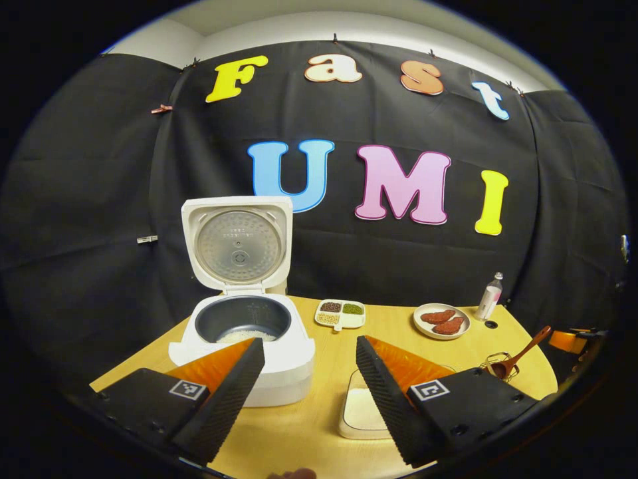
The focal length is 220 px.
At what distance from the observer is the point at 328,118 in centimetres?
67.3

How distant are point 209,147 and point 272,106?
329mm

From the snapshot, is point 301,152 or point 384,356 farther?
point 301,152

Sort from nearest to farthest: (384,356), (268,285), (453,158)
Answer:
(384,356) → (268,285) → (453,158)

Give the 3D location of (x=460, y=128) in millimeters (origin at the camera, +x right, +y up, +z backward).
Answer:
(565, 498, -586)

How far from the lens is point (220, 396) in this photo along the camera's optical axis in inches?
2.44

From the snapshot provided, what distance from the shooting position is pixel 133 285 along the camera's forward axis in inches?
24.94

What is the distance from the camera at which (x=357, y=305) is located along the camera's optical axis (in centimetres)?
68.8

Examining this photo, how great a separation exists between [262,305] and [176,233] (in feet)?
2.082

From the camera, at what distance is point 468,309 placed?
641mm

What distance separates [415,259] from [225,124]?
0.983 metres

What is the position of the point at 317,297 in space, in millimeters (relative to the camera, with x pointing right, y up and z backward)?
(-5, -258, -812)

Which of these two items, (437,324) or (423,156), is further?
(423,156)

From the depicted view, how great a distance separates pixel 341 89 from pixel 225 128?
1.661ft

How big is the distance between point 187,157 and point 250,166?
12.54 inches

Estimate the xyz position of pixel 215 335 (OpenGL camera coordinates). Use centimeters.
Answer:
(-22.7, -24.2, -38.7)

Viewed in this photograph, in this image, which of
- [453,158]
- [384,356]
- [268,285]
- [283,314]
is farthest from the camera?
[453,158]

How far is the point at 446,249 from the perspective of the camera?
2.283 feet

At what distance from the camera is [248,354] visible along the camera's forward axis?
11.0cm

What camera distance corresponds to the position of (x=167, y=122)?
678 millimetres

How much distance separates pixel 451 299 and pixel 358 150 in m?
0.757

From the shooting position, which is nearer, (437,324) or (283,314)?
(283,314)

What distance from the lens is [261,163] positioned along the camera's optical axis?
0.742m
